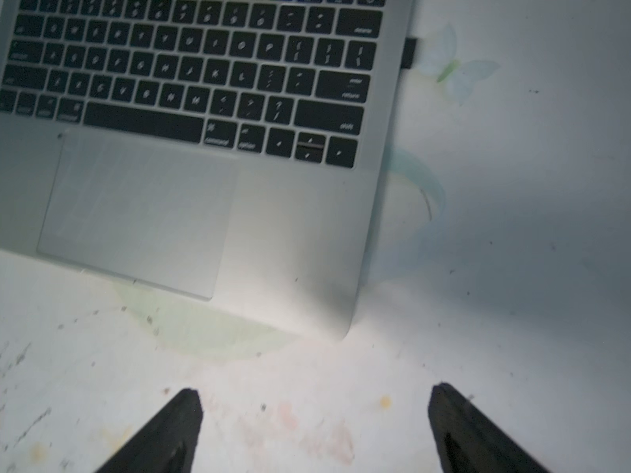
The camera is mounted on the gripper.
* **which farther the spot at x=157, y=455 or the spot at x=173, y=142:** spot at x=173, y=142
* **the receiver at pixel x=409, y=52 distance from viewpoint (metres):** 0.166
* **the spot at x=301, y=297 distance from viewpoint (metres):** 0.161
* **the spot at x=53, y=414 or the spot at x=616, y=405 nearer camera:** spot at x=616, y=405
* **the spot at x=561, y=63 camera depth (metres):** 0.159
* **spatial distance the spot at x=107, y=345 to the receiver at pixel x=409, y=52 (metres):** 0.268
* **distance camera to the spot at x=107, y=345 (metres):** 0.179
